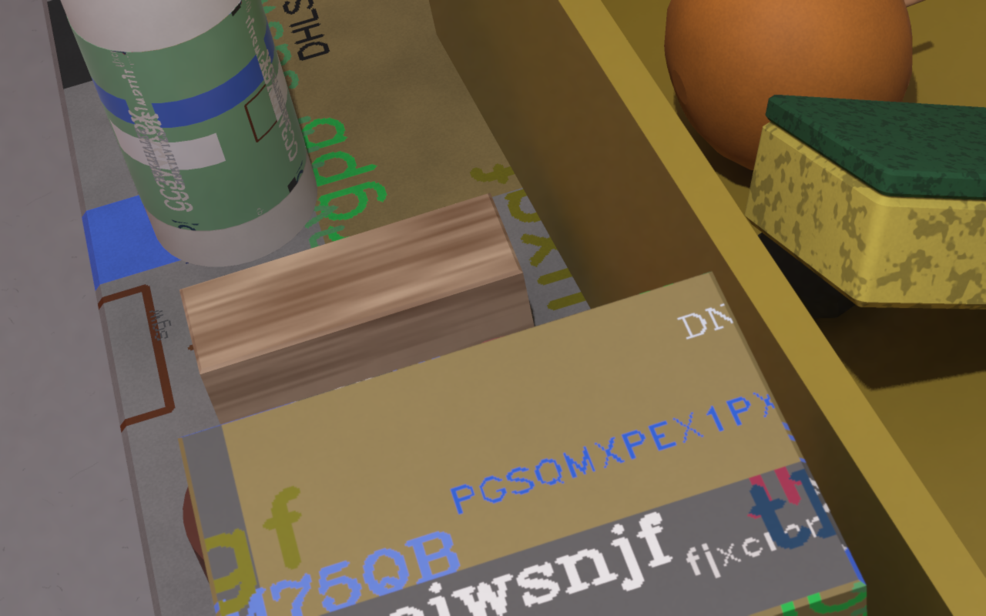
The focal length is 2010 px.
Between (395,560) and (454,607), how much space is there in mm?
13

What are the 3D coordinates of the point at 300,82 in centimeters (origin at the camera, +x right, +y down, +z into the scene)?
(-5.8, -6.8, 60.7)

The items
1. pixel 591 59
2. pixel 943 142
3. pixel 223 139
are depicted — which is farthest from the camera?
pixel 223 139

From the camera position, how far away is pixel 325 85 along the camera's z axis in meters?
0.605

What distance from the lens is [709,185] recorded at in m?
0.388

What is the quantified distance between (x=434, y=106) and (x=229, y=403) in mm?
127

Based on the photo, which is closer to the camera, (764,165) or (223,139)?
(764,165)

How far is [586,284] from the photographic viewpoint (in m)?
0.523

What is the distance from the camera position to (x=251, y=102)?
0.526 m

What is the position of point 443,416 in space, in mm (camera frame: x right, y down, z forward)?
(-8, 17, 312)

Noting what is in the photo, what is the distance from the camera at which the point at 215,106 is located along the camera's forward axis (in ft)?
1.701

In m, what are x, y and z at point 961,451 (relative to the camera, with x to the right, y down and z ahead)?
(0.112, 0.034, 0.480)

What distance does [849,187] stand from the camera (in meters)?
0.444

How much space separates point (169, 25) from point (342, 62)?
119 millimetres

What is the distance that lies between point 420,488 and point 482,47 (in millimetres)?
258

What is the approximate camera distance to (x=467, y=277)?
1.660ft

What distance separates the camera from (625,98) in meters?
0.407

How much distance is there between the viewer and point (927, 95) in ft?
1.836

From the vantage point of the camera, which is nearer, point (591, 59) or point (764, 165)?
point (591, 59)

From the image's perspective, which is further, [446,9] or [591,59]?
[446,9]

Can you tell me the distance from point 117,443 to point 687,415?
1.165m

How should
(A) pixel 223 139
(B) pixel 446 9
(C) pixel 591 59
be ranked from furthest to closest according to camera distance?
(B) pixel 446 9, (A) pixel 223 139, (C) pixel 591 59

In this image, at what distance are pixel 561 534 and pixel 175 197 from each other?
27.3cm
